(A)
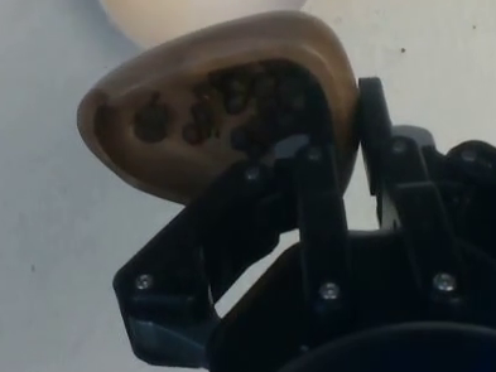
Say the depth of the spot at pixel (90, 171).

51.2 cm

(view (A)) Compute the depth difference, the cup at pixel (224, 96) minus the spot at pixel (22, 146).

-28.6 cm

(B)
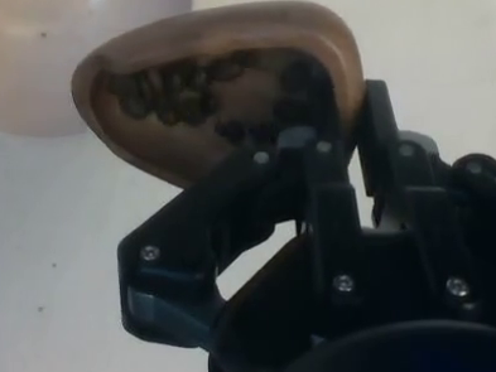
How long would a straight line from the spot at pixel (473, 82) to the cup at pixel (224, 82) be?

31.1 cm

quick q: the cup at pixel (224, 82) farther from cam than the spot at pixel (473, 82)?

no

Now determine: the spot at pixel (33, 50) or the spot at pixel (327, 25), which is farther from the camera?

the spot at pixel (33, 50)

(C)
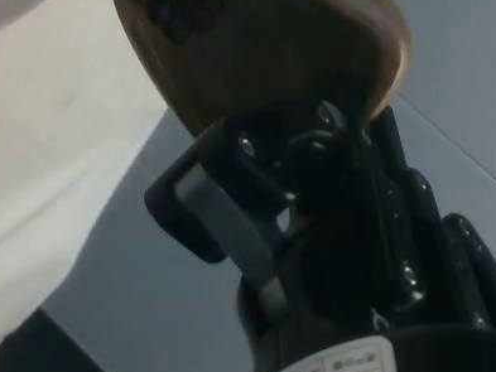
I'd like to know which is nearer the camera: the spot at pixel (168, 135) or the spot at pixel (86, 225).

the spot at pixel (86, 225)

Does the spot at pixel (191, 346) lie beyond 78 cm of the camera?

yes

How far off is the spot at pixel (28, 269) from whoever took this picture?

65.5 cm

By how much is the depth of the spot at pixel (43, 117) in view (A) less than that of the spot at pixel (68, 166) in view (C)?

8.2 cm

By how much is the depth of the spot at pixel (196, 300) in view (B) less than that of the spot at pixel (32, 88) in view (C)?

29.6 cm

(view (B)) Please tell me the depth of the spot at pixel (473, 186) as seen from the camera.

17.3 cm

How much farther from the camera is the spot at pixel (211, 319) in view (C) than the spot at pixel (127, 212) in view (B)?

83.2 cm

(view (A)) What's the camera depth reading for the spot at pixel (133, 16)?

42.0 cm

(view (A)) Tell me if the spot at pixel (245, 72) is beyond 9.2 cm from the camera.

yes

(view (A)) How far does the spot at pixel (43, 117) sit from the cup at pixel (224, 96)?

30.3 cm

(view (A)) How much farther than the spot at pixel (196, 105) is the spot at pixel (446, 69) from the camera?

29.0 cm

